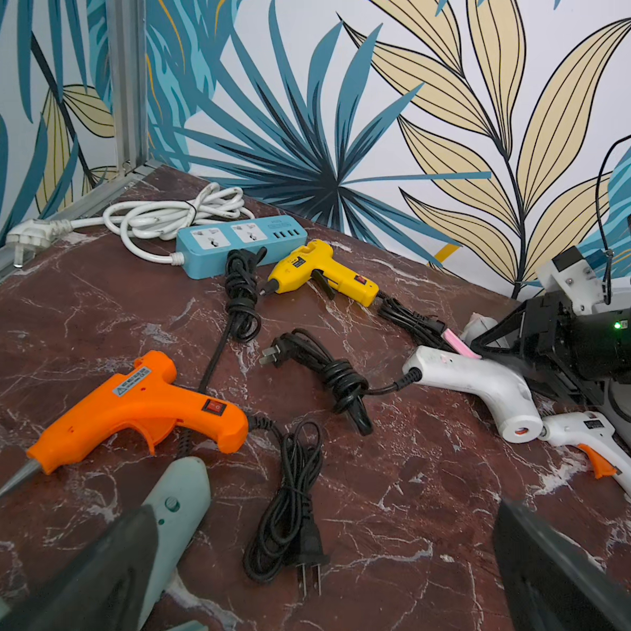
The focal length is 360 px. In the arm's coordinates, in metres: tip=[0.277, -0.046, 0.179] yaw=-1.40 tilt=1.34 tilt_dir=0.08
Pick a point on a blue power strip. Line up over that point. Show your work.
Blue power strip: at (206, 244)
Where the gripper would land: below the picture
Error right in the picture: about -0.086 m
Error up in the picture: about 0.305 m
Picture right, in the arm's axes = (cos(yaw), sin(yaw)) = (cos(-1.40), sin(-1.40)) = (0.170, -0.985)
Picture up, in the arm's axes = (-sin(yaw), cos(yaw)) = (0.985, 0.170)
Move = error right * picture right + error up * picture up = -0.086 * (0.170, -0.985) + 0.305 * (0.985, 0.170) = (0.286, 0.137) m
Target = tip + move = (0.277, -0.046) + (0.286, 0.137) = (0.563, 0.091) m
Distance to move = sqrt(0.286^2 + 0.137^2) = 0.317 m
Lined up to begin with (within 0.02 m)? 0.317 >= 0.02, so no
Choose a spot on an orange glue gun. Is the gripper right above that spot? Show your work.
Orange glue gun: at (139, 401)
Where the gripper would land: below the picture
Error right in the picture: about -0.085 m
Error up in the picture: about 0.116 m
Picture right, in the arm's axes = (cos(yaw), sin(yaw)) = (cos(-1.40), sin(-1.40)) = (0.170, -0.985)
Picture up, in the arm's axes = (-sin(yaw), cos(yaw)) = (0.985, 0.170)
Move = error right * picture right + error up * picture up = -0.085 * (0.170, -0.985) + 0.116 * (0.985, 0.170) = (0.100, 0.103) m
Target = tip + move = (0.277, -0.046) + (0.100, 0.103) = (0.377, 0.057) m
Distance to move = sqrt(0.100^2 + 0.103^2) = 0.144 m
Lined up (within 0.02 m)? 0.144 >= 0.02, so no
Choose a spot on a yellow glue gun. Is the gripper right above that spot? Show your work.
Yellow glue gun: at (309, 263)
Where the gripper would land: below the picture
Error right in the picture: about 0.031 m
Error up in the picture: about 0.326 m
Picture right, in the arm's axes = (cos(yaw), sin(yaw)) = (cos(-1.40), sin(-1.40)) = (0.170, -0.985)
Picture up, in the arm's axes = (-sin(yaw), cos(yaw)) = (0.985, 0.170)
Move = error right * picture right + error up * picture up = 0.031 * (0.170, -0.985) + 0.326 * (0.985, 0.170) = (0.326, 0.025) m
Target = tip + move = (0.277, -0.046) + (0.326, 0.025) = (0.603, -0.021) m
Distance to move = sqrt(0.326^2 + 0.025^2) = 0.327 m
Lined up (within 0.02 m)? 0.327 >= 0.02, so no
